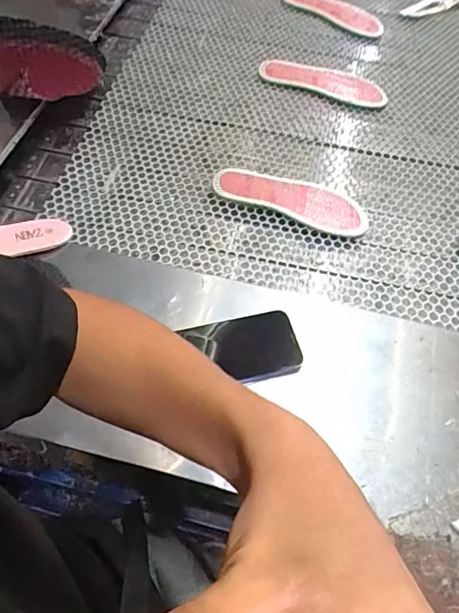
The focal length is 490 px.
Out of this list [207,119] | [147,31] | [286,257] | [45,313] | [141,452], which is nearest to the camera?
[45,313]

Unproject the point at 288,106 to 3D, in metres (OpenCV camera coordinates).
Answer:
(0.103, -0.352, 0.875)

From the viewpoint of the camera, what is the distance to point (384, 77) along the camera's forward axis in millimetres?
915

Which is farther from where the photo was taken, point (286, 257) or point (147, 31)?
point (147, 31)

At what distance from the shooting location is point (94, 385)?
0.311 meters

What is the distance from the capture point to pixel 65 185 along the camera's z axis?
2.460 feet

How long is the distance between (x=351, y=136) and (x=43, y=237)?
1.717ft

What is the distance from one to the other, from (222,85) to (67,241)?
0.472 meters

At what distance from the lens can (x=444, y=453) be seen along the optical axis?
1.678 ft

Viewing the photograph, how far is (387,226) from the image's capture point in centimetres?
73.0

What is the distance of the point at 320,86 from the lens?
888 millimetres

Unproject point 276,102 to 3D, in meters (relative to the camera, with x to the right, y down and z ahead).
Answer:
(0.082, -0.360, 0.878)

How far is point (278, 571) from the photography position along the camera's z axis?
0.160 meters

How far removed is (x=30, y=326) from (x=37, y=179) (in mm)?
550

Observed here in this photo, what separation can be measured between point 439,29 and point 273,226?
2.015 feet

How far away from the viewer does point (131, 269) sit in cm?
61.0

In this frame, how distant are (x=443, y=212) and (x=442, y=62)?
0.379 meters

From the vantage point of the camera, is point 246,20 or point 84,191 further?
point 246,20

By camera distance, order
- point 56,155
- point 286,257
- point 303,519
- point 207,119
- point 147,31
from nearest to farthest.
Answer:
point 303,519
point 286,257
point 56,155
point 207,119
point 147,31

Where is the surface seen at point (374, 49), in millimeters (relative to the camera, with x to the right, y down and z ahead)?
(278, -495, 961)

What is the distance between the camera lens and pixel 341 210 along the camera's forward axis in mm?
726

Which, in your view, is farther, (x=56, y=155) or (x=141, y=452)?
(x=56, y=155)

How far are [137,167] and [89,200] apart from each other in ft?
0.369
